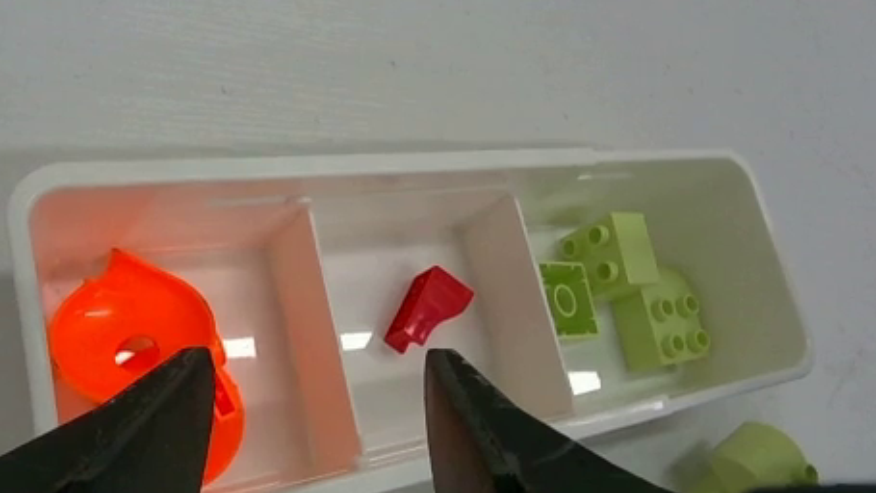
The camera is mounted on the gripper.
Q1. Turn the picture a quarter turn clockwise: would the small red lego located at (438, 299) be below or above the orange curved lego located at (129, 318)?
A) above
B) below
A1. B

Q2. Is pulling the orange curved lego located at (129, 318) to the right in the photo a way to move it away from the small red lego located at (438, 299)?
A) no
B) yes
A2. A

Q3. Suppose the white tray located at (305, 251) gets nudged to the left in the picture; would it end up more centred?
A) no
B) yes
A3. A

